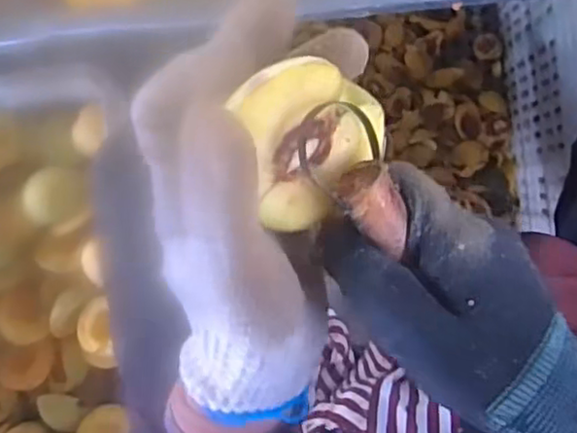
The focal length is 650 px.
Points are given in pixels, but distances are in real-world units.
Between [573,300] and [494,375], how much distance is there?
26.1 cm

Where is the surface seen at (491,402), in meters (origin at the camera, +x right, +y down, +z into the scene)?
(0.073, 0.065, 0.241)

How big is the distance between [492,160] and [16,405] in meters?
0.655

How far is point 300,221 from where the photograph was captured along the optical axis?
0.256m

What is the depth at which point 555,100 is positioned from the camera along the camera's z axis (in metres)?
0.667

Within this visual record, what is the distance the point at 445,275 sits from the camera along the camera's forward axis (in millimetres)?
237

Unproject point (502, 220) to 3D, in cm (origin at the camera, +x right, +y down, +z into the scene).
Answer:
(28.4, 0.3, 86.2)

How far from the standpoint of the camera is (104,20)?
489mm

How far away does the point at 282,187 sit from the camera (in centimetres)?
24.6

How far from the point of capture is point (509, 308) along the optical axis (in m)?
0.238

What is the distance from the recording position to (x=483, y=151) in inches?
34.22

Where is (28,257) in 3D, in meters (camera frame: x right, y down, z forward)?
(-0.287, 0.042, 0.740)

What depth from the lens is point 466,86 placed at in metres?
0.869

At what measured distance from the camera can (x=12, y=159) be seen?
0.712m
